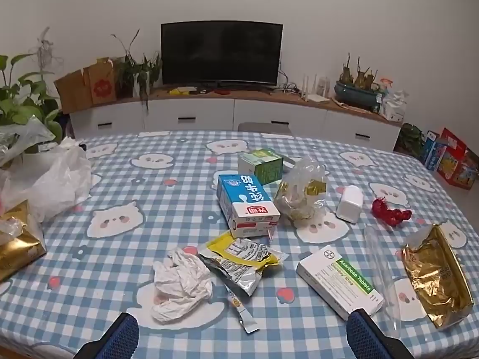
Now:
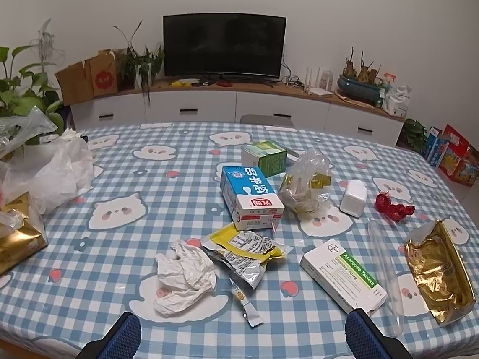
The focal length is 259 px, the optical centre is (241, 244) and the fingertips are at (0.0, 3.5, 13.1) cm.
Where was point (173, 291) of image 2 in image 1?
[170, 298]
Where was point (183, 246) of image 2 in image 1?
[180, 254]
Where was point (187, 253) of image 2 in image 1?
[184, 261]
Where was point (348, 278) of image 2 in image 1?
[344, 284]
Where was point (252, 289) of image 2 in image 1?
[248, 296]
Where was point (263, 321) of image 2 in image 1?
[259, 328]
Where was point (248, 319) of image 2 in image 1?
[244, 326]
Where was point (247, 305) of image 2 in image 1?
[243, 311]
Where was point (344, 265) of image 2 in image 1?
[340, 271]
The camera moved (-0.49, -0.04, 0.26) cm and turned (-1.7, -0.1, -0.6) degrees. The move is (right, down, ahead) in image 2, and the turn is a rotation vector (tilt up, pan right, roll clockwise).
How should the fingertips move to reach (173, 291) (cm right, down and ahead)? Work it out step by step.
In image 1: (170, 298)
Lens distortion: small
Corrected for the turn = (170, 298) rotated by (1.7, 0.1, 0.6) degrees = (170, 289)
Parallax in x = 170 - 173 = -3 px, too small to triangulate
Depth: about 29.7 cm
Right of the camera: about -8.1 cm
Down from the camera: about 5.5 cm
Offset = (right, down, depth) - fingertips = (-8.1, 5.5, 29.7) - (0.0, 3.5, 13.1) = (-8.1, 2.0, 16.6) cm
Between the fingers? no
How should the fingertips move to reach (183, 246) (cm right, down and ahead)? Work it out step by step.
In image 1: (180, 254)
Lens distortion: small
Corrected for the turn = (180, 254) rotated by (1.7, 0.1, 0.6) degrees = (180, 246)
Parallax in x = 180 - 183 = -3 px, too small to triangulate
Depth: about 33.2 cm
Right of the camera: about -7.6 cm
Down from the camera: about 0.2 cm
Offset = (right, down, depth) - fingertips = (-7.6, 0.2, 33.2) - (0.0, 3.5, 13.1) = (-7.6, -3.3, 20.1) cm
Between the fingers? no
